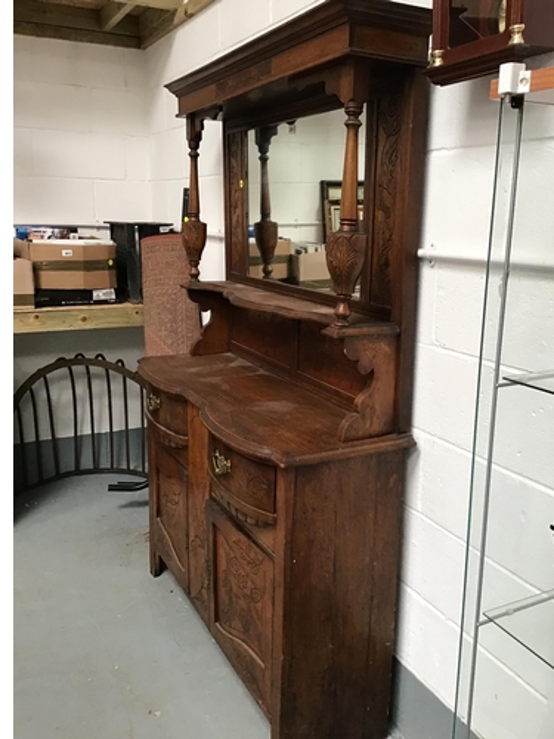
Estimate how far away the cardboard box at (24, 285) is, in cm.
300.8
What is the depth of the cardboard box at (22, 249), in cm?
316.9
